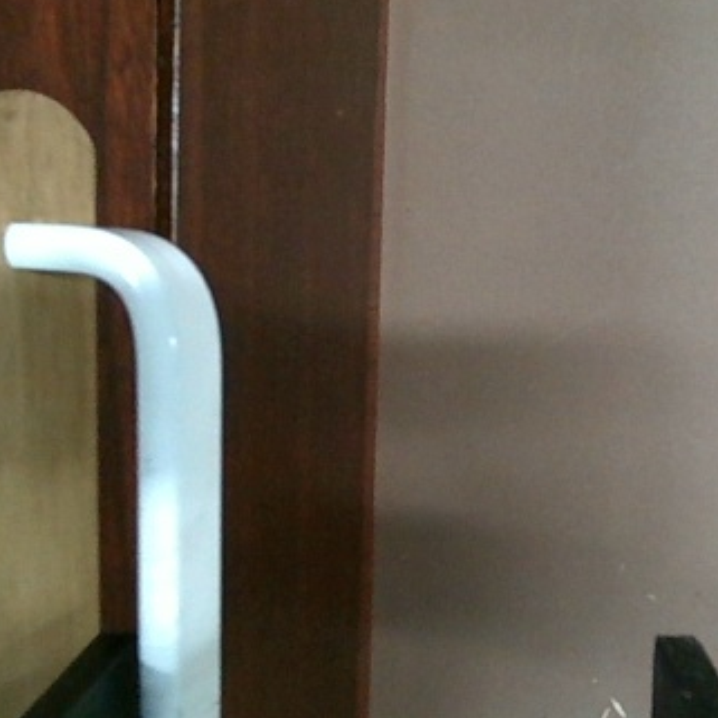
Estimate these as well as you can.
> If the gripper were to line up with the handle, would it shift left or right?
left
